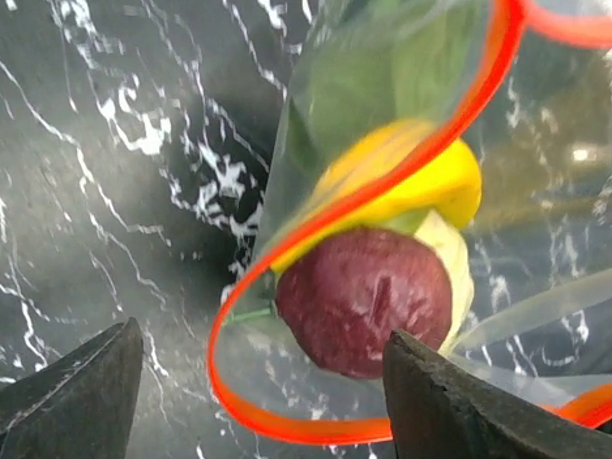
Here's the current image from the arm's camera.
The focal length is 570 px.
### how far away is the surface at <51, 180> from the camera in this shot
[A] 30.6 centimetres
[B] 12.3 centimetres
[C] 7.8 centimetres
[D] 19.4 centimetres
[A]

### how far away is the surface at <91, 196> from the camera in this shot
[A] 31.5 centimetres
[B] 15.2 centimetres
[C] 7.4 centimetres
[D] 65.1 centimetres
[A]

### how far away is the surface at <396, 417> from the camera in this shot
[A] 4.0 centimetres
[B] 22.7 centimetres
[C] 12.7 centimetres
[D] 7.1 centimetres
[C]

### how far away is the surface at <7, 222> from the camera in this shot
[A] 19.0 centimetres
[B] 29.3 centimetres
[B]

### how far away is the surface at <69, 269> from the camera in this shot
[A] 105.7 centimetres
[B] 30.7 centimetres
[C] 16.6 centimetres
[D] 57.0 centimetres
[B]

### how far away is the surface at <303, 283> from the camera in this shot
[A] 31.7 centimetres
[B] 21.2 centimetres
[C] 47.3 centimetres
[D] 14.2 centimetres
[B]

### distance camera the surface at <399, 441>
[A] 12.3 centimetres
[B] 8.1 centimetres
[A]

